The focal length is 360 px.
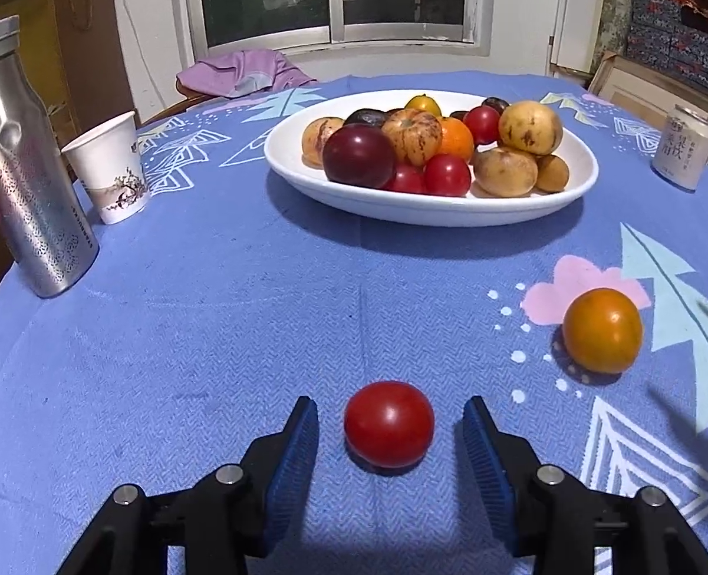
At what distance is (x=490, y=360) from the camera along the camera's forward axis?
0.489 feet

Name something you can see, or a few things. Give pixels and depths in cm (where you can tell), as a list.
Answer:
- tomato (389, 423): 10.5 cm
- bottle (27, 164)
- plate (431, 211): 17.7 cm
- tabletop (219, 311): 18.3 cm

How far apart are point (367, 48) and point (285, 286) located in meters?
1.333

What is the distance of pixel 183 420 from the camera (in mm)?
137

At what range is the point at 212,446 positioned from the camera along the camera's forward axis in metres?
0.129

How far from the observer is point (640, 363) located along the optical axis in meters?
0.136

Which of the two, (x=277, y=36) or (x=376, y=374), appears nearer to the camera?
(x=376, y=374)

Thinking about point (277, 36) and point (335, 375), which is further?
point (277, 36)

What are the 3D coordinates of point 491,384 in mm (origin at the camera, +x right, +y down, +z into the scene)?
(58, 40, 141)

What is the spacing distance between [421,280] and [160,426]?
146mm

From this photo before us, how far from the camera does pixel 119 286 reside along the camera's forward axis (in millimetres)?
209

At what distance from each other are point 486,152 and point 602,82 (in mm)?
1525

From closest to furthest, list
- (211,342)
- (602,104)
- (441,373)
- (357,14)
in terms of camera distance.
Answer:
(441,373) → (211,342) → (602,104) → (357,14)

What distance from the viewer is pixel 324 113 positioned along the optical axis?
32.6 cm

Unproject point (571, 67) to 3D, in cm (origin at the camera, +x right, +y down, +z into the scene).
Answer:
(91.4, -100.3, 116.7)

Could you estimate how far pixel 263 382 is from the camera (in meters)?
0.150

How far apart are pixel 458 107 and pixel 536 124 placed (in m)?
0.174

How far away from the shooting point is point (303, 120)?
0.310m
